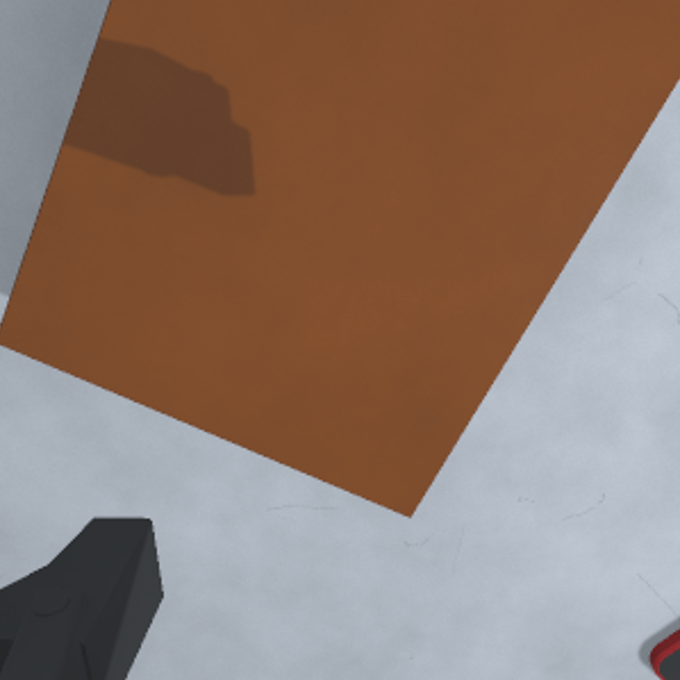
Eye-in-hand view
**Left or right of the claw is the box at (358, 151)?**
The box at (358, 151)? left.

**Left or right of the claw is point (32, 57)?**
Point (32, 57)? left.

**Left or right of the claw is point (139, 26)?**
Point (139, 26)? left.

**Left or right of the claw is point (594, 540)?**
Point (594, 540)? right.

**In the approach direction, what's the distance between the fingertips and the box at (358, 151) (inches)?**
That'd be 4.5 in.

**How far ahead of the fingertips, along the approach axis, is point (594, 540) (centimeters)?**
15.5 cm from the fingertips.

